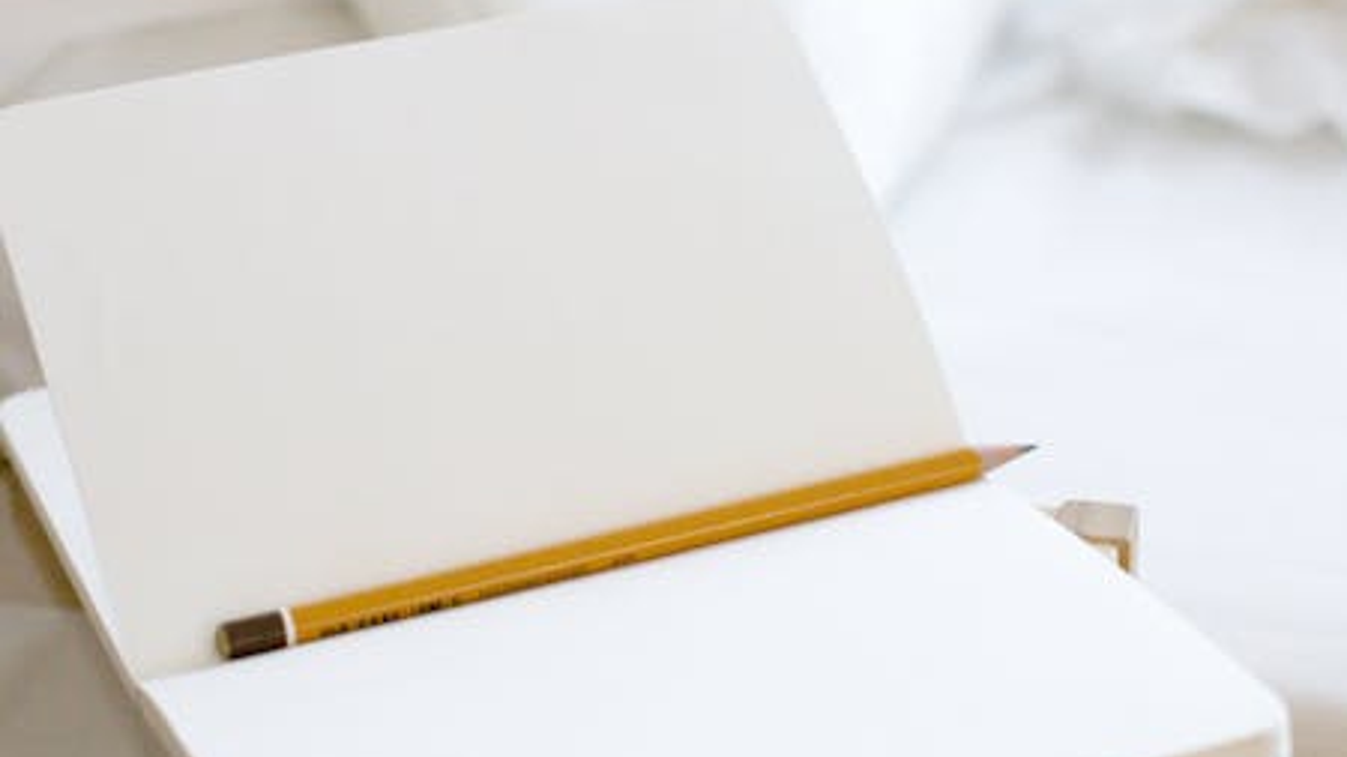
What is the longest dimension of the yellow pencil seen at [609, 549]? About 16.8 centimetres
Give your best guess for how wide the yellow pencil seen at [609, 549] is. About 0.8 centimetres
